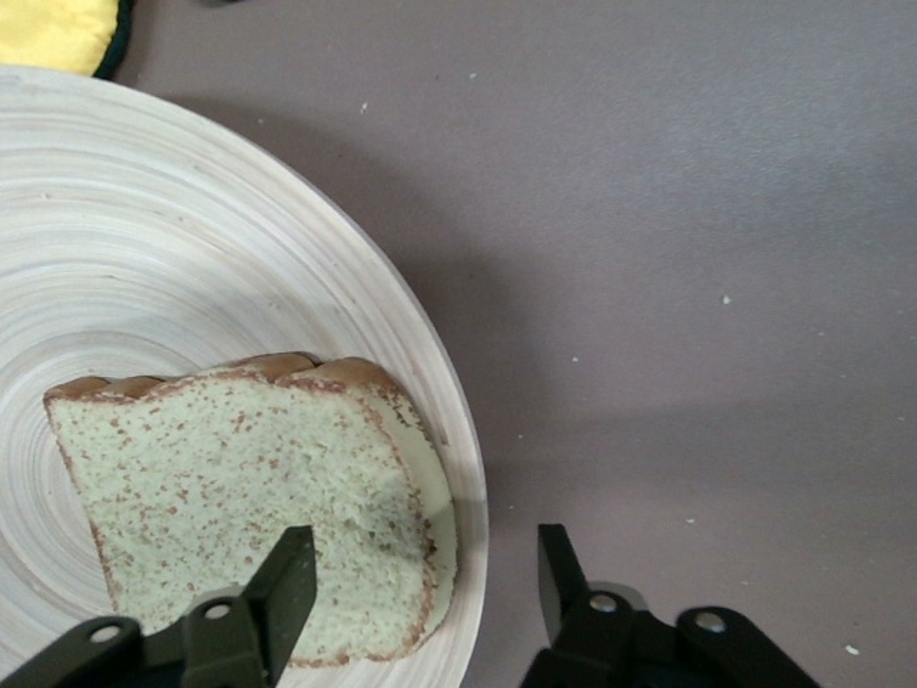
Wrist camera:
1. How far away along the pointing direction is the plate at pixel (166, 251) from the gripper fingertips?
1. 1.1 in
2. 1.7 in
2. 1.7 in
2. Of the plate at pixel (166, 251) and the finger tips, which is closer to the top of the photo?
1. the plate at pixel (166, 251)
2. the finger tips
1. the plate at pixel (166, 251)
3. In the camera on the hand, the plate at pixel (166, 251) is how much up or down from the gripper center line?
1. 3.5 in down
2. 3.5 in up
2. 3.5 in up
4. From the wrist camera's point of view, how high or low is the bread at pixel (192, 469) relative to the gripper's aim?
0.7 in up
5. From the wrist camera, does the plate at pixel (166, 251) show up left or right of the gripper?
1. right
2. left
2. left
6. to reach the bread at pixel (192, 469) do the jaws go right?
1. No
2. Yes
1. No
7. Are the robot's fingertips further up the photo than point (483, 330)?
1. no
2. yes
1. no
